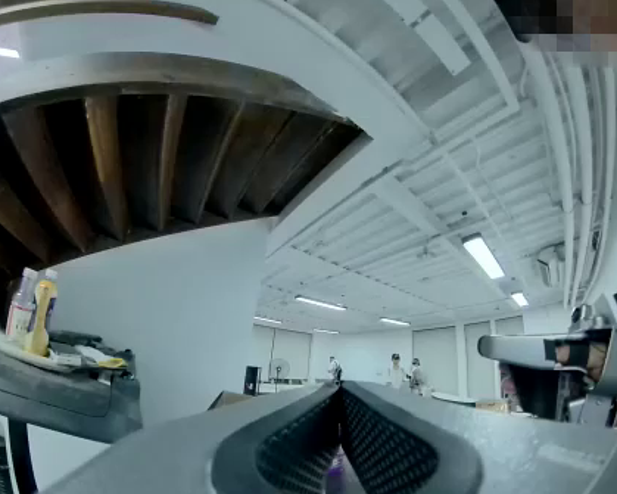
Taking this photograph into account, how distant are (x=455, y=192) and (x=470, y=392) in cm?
523.7

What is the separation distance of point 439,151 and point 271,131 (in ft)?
3.052

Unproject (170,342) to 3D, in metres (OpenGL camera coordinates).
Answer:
(-1.032, -0.667, -1.441)

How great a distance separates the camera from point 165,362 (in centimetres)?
137.8

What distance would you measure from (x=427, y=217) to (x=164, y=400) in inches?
104.38

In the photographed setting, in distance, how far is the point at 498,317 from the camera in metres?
4.303

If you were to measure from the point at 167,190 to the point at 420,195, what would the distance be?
1971mm

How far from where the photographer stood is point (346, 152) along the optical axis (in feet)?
4.747

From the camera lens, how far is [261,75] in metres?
0.857

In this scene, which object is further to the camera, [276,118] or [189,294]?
[189,294]

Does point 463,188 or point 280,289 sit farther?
point 280,289

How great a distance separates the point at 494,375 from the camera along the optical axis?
366.7cm

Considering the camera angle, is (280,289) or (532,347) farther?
(280,289)

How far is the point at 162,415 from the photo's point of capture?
3.997 feet

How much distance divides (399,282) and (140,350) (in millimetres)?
3600

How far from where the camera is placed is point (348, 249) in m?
2.899

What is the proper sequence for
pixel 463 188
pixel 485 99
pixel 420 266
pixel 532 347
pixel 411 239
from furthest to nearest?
pixel 420 266
pixel 411 239
pixel 463 188
pixel 485 99
pixel 532 347

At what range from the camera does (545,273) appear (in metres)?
2.159

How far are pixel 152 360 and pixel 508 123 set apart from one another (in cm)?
298.8

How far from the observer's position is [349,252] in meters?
2.983

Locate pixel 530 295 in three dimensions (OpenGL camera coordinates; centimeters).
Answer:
(499.6, -98.2, -348.6)

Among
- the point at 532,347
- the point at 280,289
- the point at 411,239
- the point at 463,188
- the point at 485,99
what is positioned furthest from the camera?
the point at 280,289

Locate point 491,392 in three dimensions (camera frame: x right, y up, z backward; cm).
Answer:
(427.7, -343.2, -353.0)
